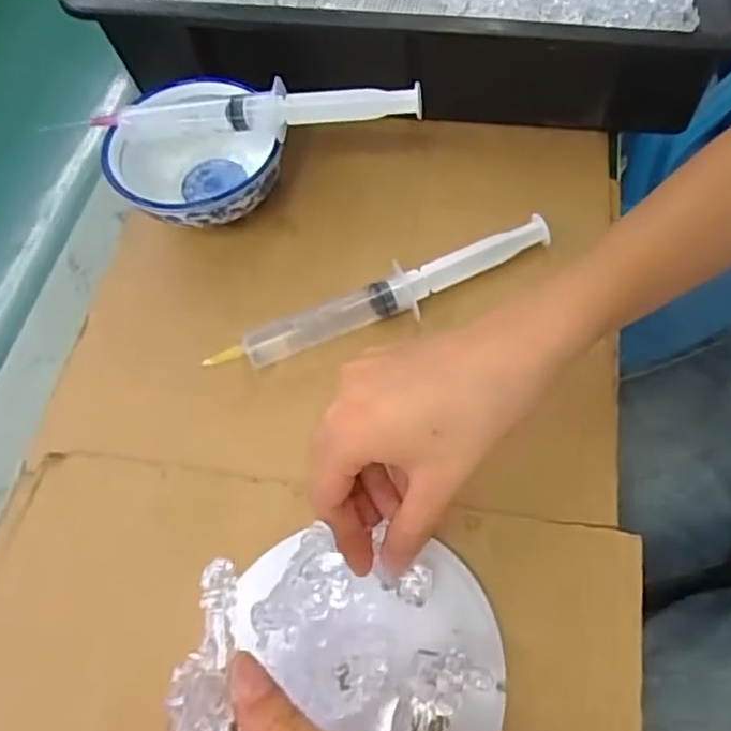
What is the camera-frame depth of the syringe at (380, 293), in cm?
39.9
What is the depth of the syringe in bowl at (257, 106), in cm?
41.0
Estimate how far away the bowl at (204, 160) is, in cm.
42.9
